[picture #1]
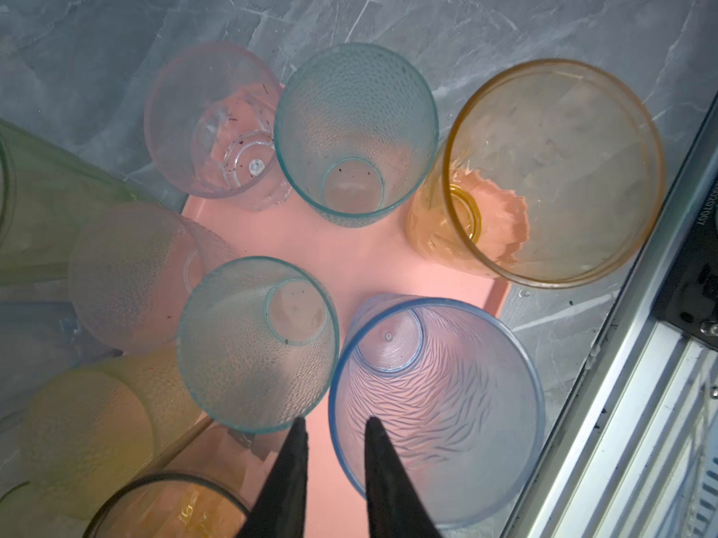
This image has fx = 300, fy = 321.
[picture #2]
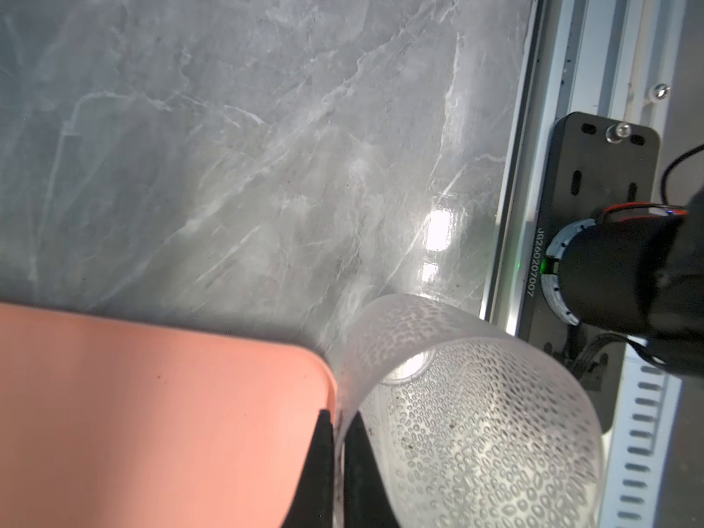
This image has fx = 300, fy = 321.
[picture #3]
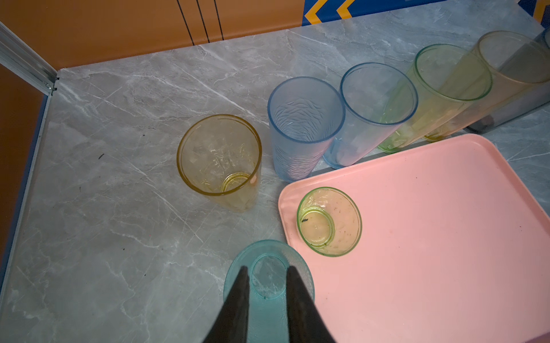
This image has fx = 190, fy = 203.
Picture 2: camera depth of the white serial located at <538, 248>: 20.8 cm
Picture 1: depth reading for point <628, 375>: 27.2 cm
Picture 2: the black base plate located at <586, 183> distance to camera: 20.6 cm
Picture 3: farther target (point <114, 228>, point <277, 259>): Point <114, 228>
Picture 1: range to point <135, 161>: 25.7 cm
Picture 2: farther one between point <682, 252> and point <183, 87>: Point <183, 87>
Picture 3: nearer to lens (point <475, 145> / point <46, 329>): Point <46, 329>
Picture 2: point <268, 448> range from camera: 19.7 cm
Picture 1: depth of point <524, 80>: 12.5 cm
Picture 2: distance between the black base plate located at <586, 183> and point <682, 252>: 11.0 cm
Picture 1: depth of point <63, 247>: 14.9 cm
